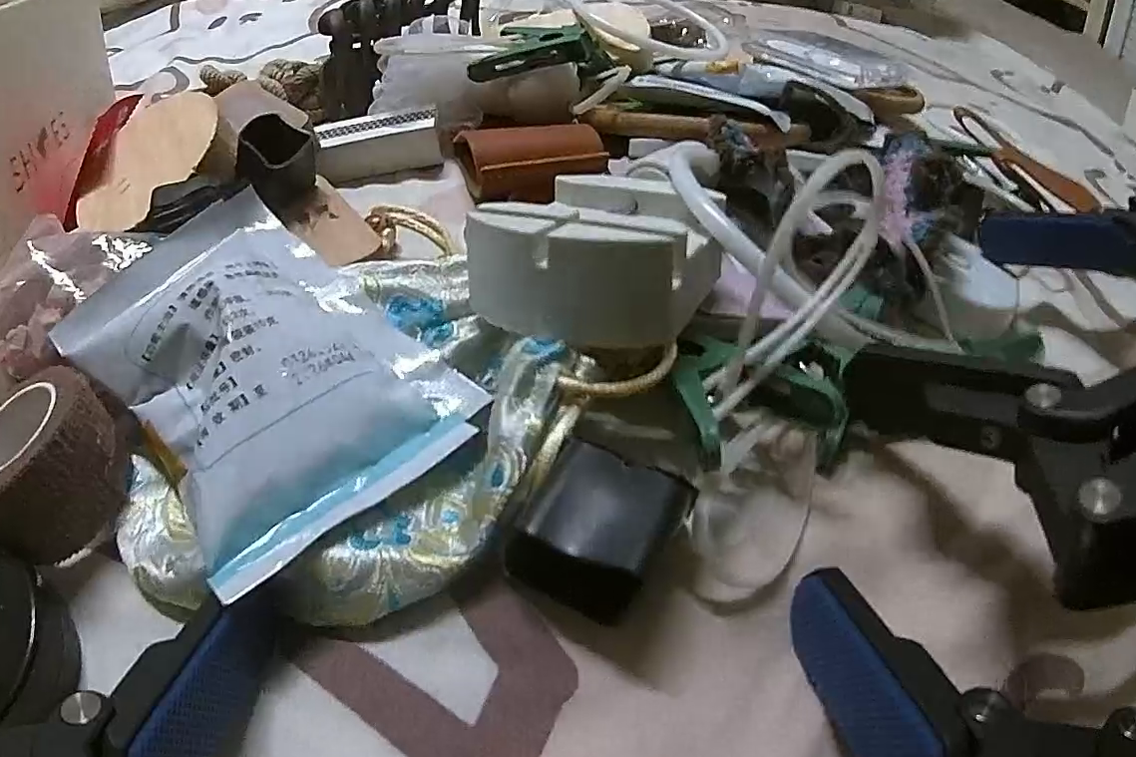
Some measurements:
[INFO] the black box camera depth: 9.2cm
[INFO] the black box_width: 2.1cm
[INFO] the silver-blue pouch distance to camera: 11.5cm
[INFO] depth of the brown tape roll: 9.3cm
